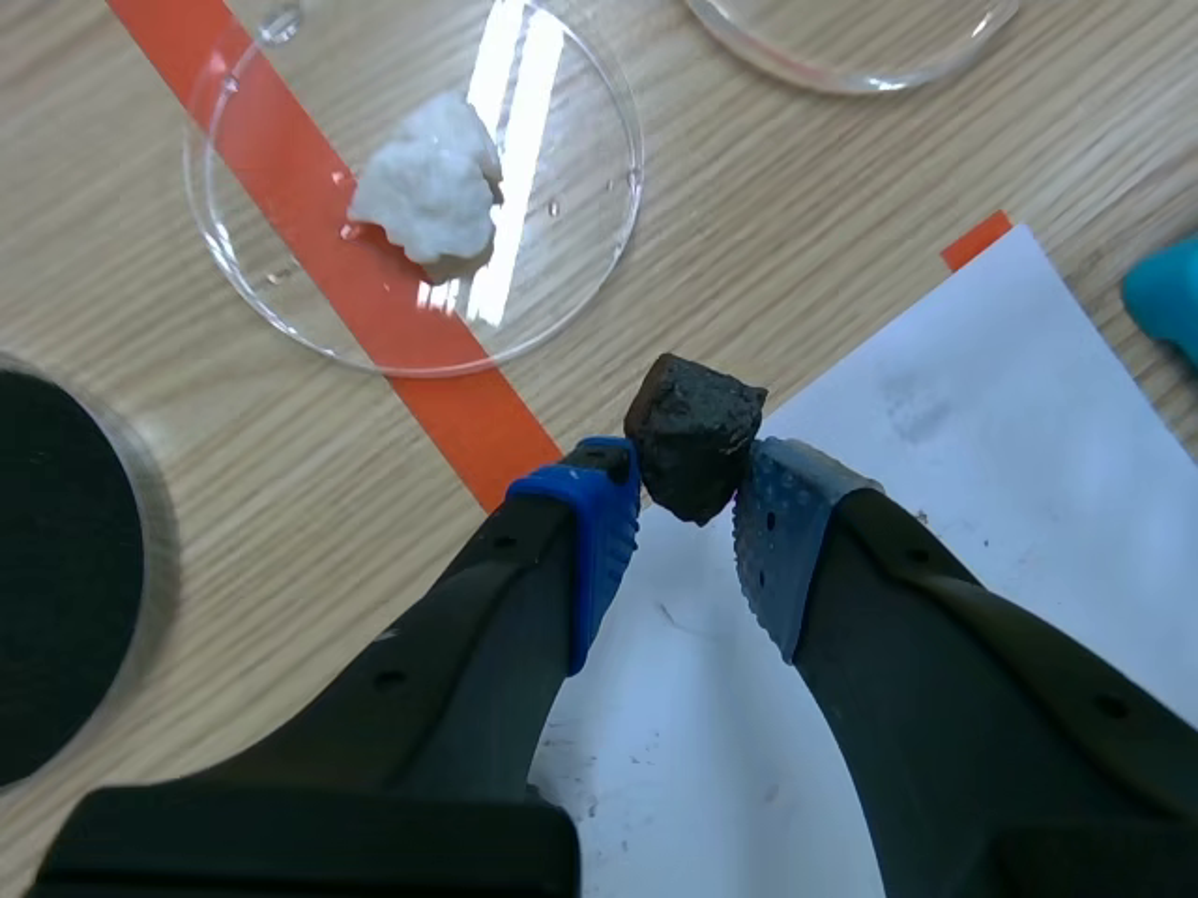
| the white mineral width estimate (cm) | 2.5 |
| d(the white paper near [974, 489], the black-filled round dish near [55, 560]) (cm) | 18.8 |
